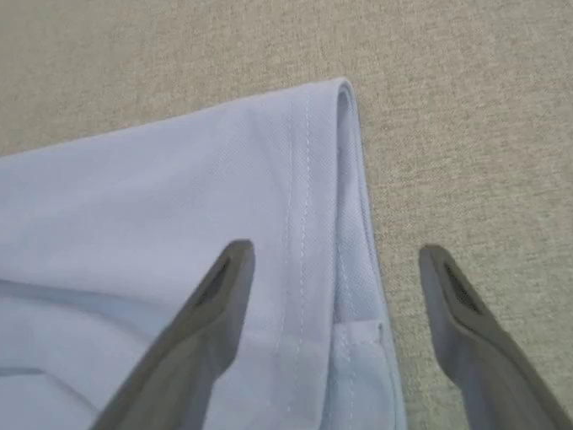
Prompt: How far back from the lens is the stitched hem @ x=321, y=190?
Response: about 13.9 centimeters

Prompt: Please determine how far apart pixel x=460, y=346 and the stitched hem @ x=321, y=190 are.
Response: about 7.2 centimeters

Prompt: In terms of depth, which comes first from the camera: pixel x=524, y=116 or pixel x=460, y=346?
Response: pixel x=460, y=346

